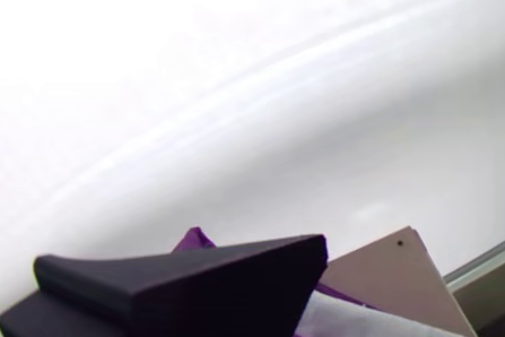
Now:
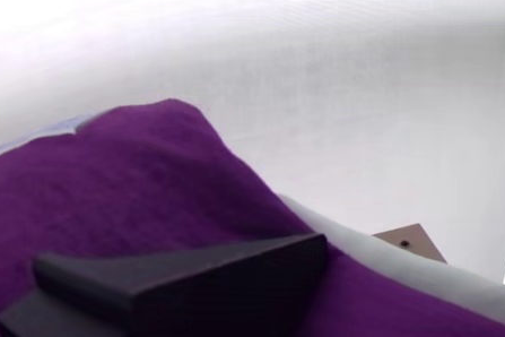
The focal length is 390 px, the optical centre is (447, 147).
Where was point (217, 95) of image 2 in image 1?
[267, 173]
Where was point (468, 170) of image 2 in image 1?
[465, 160]
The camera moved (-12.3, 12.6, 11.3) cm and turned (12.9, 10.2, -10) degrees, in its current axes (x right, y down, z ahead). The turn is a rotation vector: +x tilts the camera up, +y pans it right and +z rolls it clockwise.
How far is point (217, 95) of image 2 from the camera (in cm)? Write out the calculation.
Same point in image 1: (267, 173)
Lens distortion: too large to triangulate
Depth by eye ≈ 28.3 cm
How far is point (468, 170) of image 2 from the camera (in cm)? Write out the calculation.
Same point in image 1: (465, 160)
Lens distortion: small
Corrected for the turn = (465, 160) rotated by (-12.9, -10.2, 10) degrees = (384, 247)
Parallax in x = 384 - 468 = -84 px
Pixels from centre = 384 - 447 = -63 px
Depth = (focal length * move right - pixels from centre * move ahead) / parallax = (390 * (-12.3) - (-63) * 11.3) / (-84) = (-4797 - (-711.9)) / (-84) = -4085.1 / (-84) = 48.6 cm
